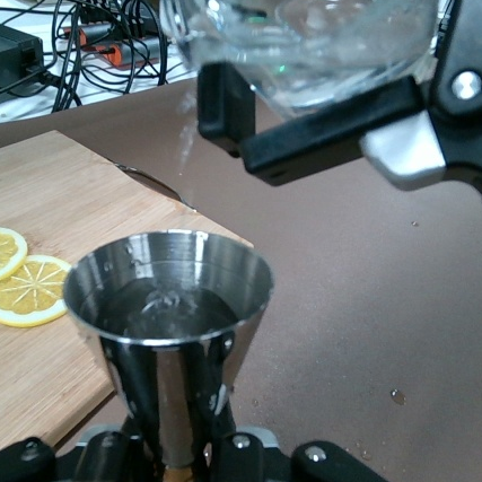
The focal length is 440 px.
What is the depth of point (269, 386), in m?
0.28
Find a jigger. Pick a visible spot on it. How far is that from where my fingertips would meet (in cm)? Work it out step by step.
Where the fingertips would meet: at (184, 408), depth ≈ 16.4 cm
Jigger: at (166, 305), depth ≈ 11.9 cm
Forward = object depth − fingertip depth = 11.9 − 16.4 = -4.5 cm
Right of the fingertips ≈ -0.2 cm
Down from the fingertips ≈ -4.5 cm
Straight-line distance = √(forward² + right² + down²) = √((-4.5)² + (-0.2)² + (-4.5)²) = 6.4 cm
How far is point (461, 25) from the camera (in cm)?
10.5
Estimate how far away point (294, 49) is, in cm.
12.5
